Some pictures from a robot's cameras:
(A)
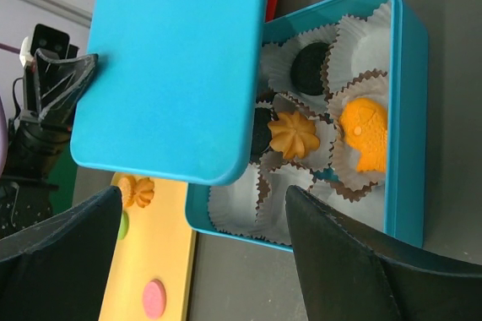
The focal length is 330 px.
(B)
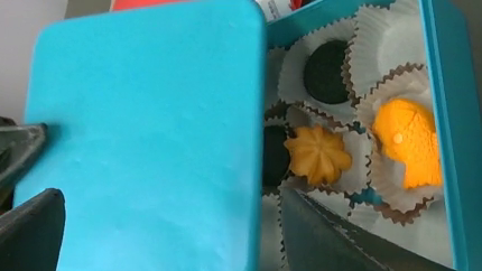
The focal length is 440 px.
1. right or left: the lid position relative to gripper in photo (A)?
left
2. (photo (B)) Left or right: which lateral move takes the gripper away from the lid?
right
